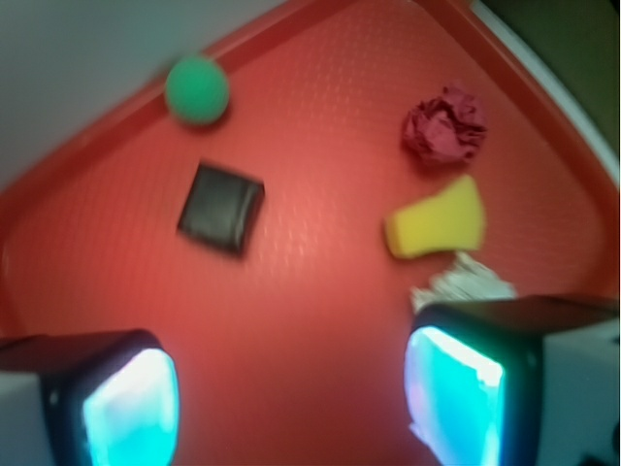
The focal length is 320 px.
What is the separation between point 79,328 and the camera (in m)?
0.199

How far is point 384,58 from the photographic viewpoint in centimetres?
23.1

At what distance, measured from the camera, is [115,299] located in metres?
0.202

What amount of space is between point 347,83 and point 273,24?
6.8cm

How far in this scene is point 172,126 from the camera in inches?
8.74

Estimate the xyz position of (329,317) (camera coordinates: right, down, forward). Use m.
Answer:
(0.022, 0.050, 0.200)

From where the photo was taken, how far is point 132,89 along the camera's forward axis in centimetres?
21.1

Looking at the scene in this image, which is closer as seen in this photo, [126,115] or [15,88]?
[15,88]

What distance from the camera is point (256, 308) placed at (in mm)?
201

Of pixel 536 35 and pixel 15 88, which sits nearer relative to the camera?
pixel 15 88

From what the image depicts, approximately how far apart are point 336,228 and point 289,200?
0.036 m

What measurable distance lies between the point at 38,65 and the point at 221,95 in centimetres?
10.5

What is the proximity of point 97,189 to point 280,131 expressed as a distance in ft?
0.436

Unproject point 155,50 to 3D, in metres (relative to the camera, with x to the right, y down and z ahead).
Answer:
(-0.091, -0.122, 0.200)

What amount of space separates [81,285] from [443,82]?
291 millimetres

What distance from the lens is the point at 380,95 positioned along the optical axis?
0.226 m

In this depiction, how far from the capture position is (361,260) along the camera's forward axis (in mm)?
206

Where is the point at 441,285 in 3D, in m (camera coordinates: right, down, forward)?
(0.084, 0.028, 0.183)

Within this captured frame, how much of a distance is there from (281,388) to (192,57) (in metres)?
0.215

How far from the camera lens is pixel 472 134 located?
0.619ft
